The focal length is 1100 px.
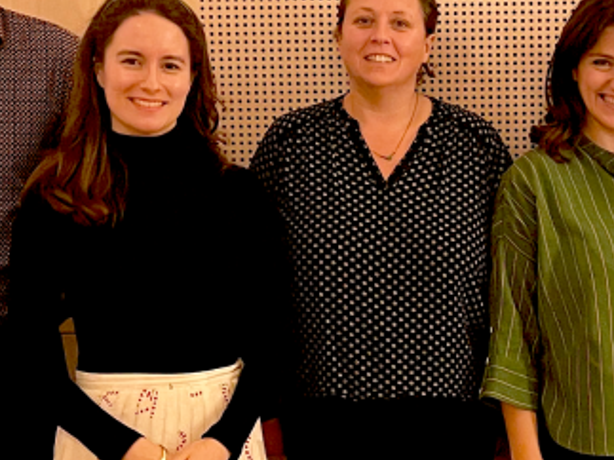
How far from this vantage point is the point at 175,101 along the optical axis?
2.37 meters

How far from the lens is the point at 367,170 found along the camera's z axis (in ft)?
8.05

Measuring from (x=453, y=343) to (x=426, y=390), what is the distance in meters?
0.12

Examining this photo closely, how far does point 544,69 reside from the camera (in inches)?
112

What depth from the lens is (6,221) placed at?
2585mm

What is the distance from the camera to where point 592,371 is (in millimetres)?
2335

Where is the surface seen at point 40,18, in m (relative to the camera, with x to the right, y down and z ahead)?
(-0.67, -0.55, 2.97)

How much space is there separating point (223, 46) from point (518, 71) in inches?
30.4

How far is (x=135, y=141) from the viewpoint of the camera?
239 cm

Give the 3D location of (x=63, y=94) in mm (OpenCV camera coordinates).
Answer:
(-537, -313, 2624)

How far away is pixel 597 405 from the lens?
91.9 inches

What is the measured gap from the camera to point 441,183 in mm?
2451

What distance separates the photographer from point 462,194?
2.46 m

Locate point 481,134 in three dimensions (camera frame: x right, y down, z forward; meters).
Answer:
(0.41, -0.22, 2.53)

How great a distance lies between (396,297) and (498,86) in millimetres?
759
